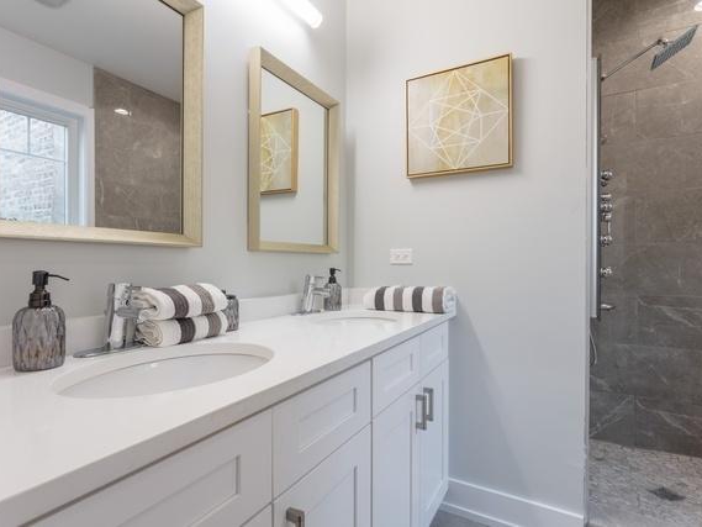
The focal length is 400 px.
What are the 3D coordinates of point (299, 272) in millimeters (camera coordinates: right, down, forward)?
(-216, 36, 1654)

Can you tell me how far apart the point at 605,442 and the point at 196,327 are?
234cm

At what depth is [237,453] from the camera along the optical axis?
57cm

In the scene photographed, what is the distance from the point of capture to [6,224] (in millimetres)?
781

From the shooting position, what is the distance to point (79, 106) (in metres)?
0.91

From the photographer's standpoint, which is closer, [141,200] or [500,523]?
[141,200]

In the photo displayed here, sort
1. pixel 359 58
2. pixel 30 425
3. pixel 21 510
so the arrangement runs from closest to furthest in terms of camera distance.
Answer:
pixel 21 510
pixel 30 425
pixel 359 58

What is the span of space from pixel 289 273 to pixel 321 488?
93cm

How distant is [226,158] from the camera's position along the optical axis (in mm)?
1279

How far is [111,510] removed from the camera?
1.38 ft

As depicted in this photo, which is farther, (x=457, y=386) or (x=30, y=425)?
(x=457, y=386)

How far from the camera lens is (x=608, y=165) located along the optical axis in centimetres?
225

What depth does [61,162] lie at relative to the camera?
875 mm

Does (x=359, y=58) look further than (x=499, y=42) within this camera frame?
Yes

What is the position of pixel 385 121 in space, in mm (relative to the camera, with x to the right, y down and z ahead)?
(163, -670, 1873)

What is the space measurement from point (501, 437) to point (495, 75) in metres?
1.45

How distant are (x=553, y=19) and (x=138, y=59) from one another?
1.46m

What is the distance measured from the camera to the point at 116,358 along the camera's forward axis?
83 centimetres

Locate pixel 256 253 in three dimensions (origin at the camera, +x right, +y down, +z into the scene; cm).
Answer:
(-34, -4, 142)

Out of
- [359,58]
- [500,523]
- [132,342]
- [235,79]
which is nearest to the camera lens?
[132,342]

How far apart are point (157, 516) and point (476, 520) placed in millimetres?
1549

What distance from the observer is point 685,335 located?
2060 mm

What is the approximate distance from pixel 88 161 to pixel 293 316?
824mm
